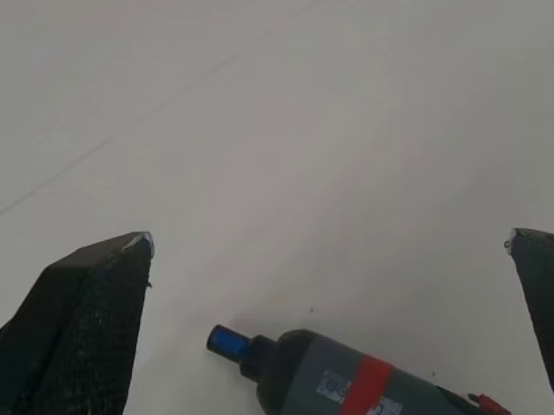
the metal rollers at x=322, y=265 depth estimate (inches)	metal rollers not visible
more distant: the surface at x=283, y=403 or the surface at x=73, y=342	surface at x=283, y=403
